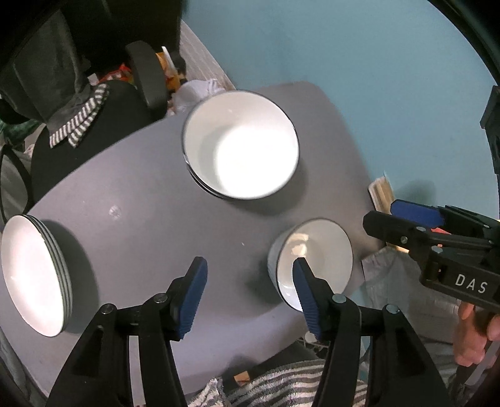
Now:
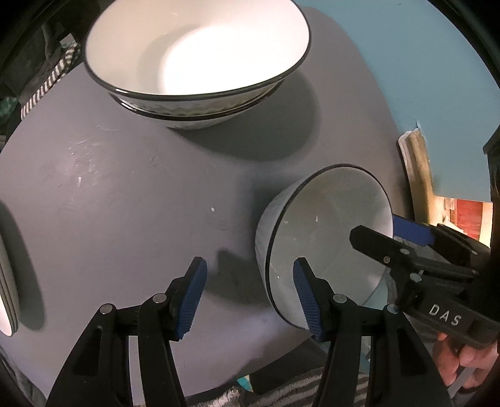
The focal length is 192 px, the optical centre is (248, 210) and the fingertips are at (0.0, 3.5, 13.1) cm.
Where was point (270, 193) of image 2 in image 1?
[277, 233]
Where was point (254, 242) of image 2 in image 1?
[267, 262]
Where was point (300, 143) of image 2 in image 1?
[294, 202]
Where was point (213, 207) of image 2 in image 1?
[243, 242]
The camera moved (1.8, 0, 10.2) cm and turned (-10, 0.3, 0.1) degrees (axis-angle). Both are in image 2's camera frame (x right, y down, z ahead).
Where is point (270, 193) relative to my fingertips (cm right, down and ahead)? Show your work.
In image 1: (277, 233)
Lens distortion: small
Without the rotation = (277, 233) rotated by (10, -0.3, -0.1) degrees = (276, 199)
Disparity in x = 276 − 270 = 6 px, too small to triangulate
Estimated depth ≈ 14.1 cm
Right of the camera = (x − centre x) × depth ÷ focal length = (270 − 248) × 14.1 ÷ 192 = 1.6 cm
Down from the camera = (y − centre y) × depth ÷ focal length = (193 − 210) × 14.1 ÷ 192 = -1.2 cm
From the fingertips = (right, down, depth) − fingertips = (1.6, -1.2, 14.1) − (0.0, 3.5, 13.1) = (1.6, -4.7, 1.0) cm
Between the fingers? no
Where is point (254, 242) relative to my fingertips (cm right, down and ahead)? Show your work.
In image 1: (267, 262)
Lens distortion: too large to triangulate
Estimated depth ≈ 13.7 cm
Right of the camera = (x − centre x) × depth ÷ focal length = (254 − 248) × 13.7 ÷ 192 = 0.4 cm
Down from the camera = (y − centre y) × depth ÷ focal length = (242 − 210) × 13.7 ÷ 192 = 2.3 cm
From the fingertips = (right, down, depth) − fingertips = (0.4, 2.3, 13.7) − (0.0, 3.5, 13.1) = (0.4, -1.2, 0.6) cm
Between the fingers? maybe
